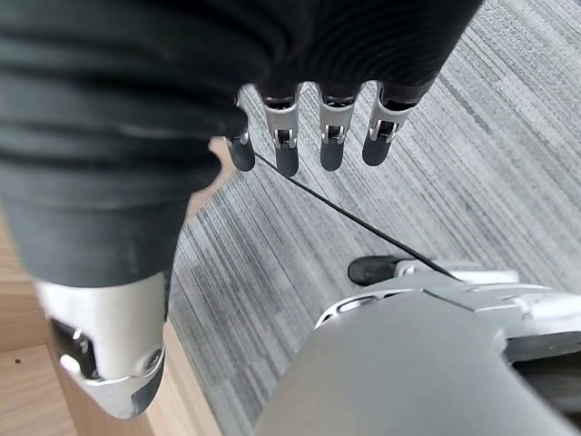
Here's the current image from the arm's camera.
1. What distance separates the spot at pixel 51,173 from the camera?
Roughly 55 millimeters.
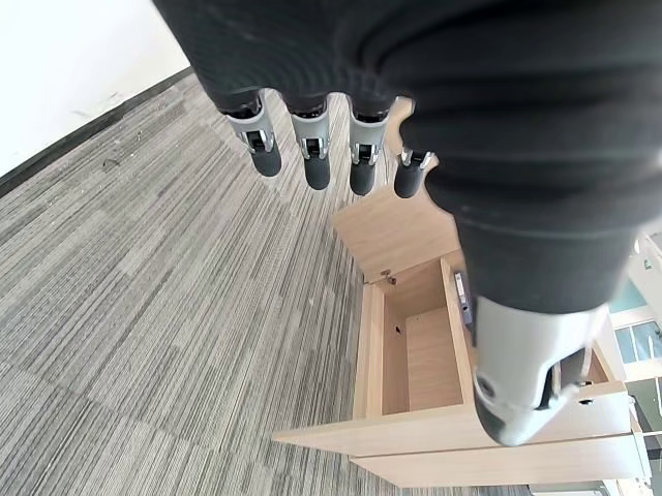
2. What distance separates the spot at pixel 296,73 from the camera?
Roughly 70 millimeters.
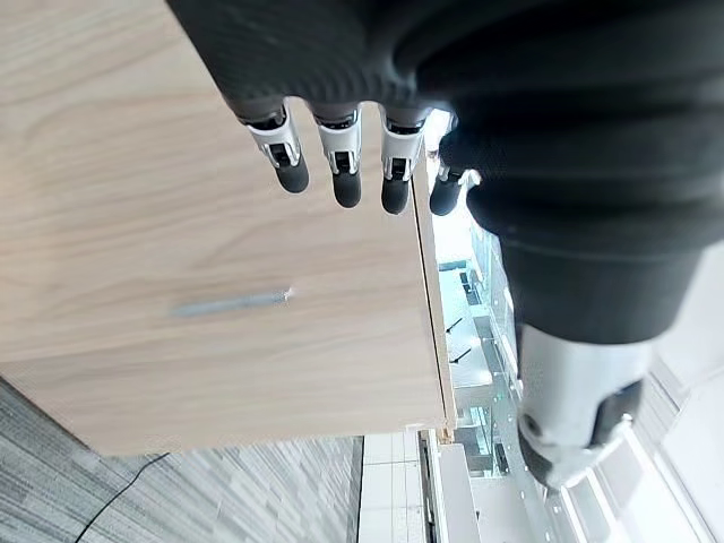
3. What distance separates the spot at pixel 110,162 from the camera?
Roughly 369 millimeters.
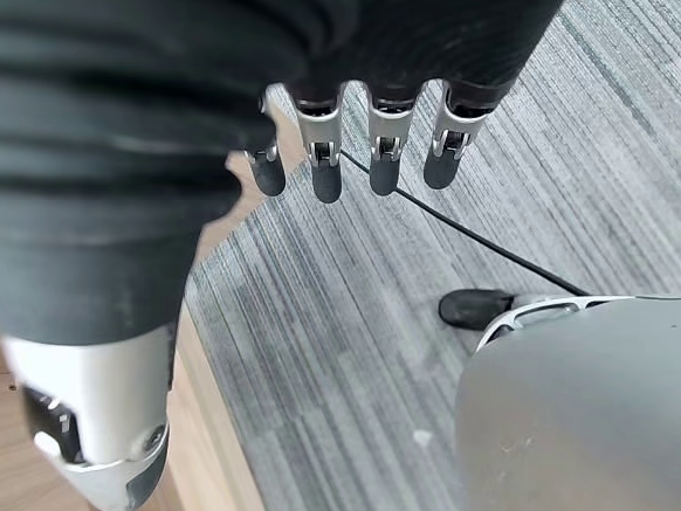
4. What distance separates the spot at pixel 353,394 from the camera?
Roughly 601 millimeters.
